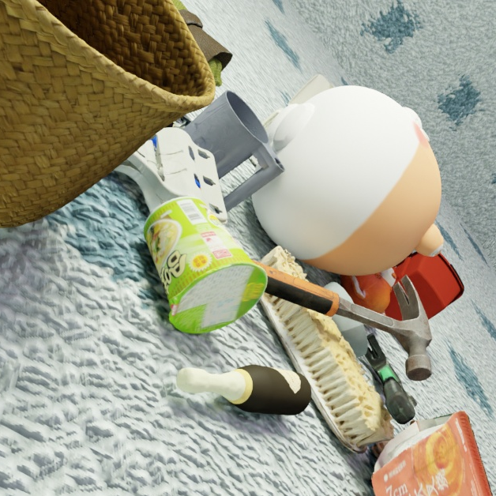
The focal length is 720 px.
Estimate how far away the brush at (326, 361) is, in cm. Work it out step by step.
Opposite edges: (263, 258), (373, 444)
True span across the line of sight ~ 26.0 cm
Span in the image = sqrt((373 - 263)**2 + (444 - 258)**2) = 216 px
Distance from the camera = focal length * true span / span in the image = 720 * 26.0 / 216 = 86.7 cm
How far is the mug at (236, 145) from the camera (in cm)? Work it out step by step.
Opposite edges: (210, 103), (257, 190)
True span across the line of sight ~ 12.5 cm
Span in the image = sqrt((257 - 210)**2 + (190 - 103)**2) = 99 px
Distance from the camera = focal length * true span / span in the image = 720 * 12.5 / 99 = 90.9 cm
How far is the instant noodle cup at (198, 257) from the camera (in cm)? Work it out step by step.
Opposite edges: (149, 213), (240, 317)
True span across the line of sight ~ 13.3 cm
Span in the image = sqrt((240 - 149)**2 + (317 - 213)**2) = 138 px
Distance from the camera = focal length * true span / span in the image = 720 * 13.3 / 138 = 69.4 cm
